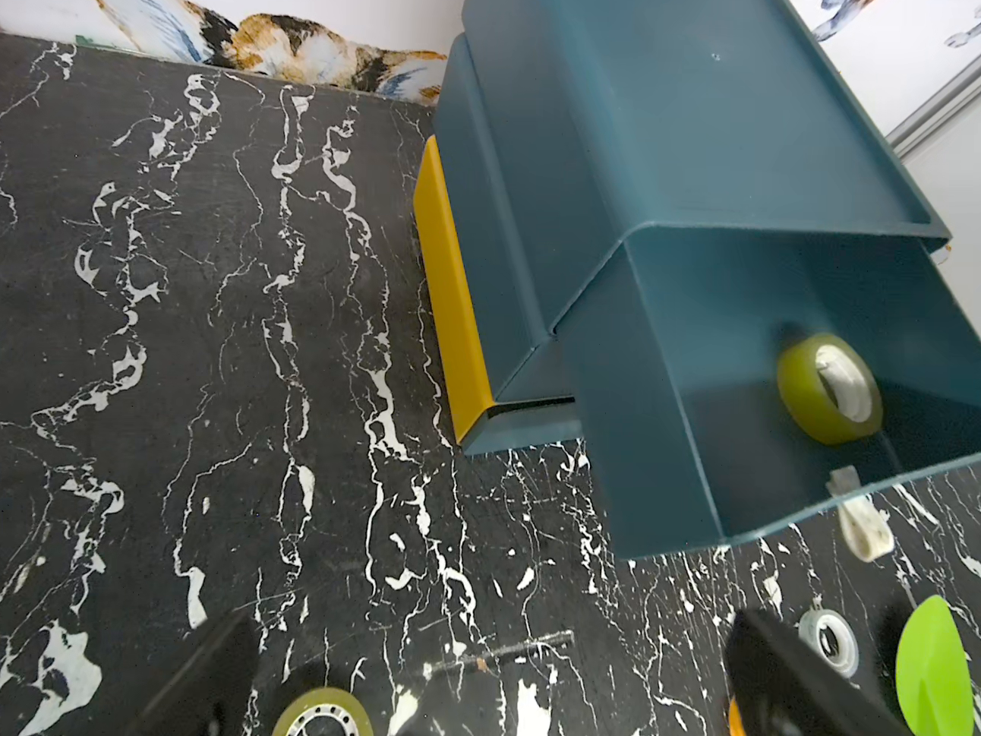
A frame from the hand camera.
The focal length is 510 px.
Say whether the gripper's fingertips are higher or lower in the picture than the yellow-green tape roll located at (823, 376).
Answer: lower
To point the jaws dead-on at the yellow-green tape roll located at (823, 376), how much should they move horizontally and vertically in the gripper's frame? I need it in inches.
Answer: right by 6.8, then down by 1.8
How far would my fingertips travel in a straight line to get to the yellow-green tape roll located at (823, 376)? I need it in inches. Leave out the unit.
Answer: 9.7
